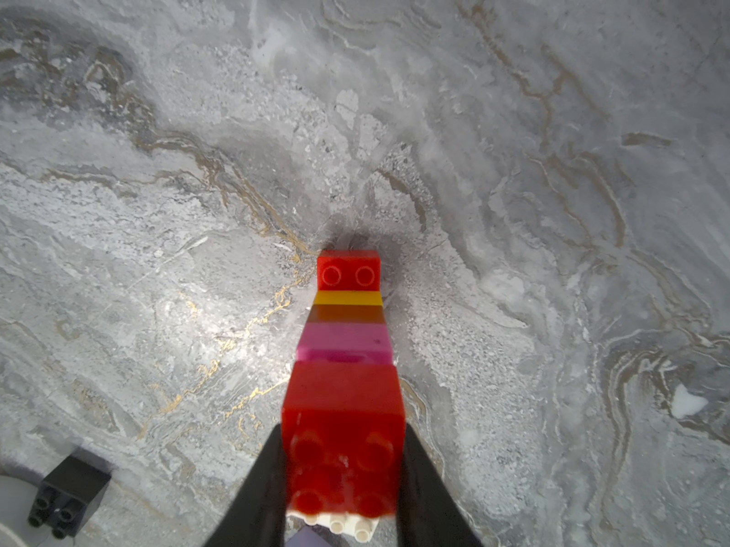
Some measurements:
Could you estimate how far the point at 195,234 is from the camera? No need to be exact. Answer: roughly 6 in
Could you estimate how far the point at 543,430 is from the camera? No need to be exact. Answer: roughly 8 in
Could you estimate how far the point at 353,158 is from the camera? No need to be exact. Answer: roughly 6 in
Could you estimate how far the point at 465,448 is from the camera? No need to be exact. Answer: roughly 8 in
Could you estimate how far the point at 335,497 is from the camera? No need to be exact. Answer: roughly 3 in
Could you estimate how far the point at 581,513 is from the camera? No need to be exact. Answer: roughly 8 in
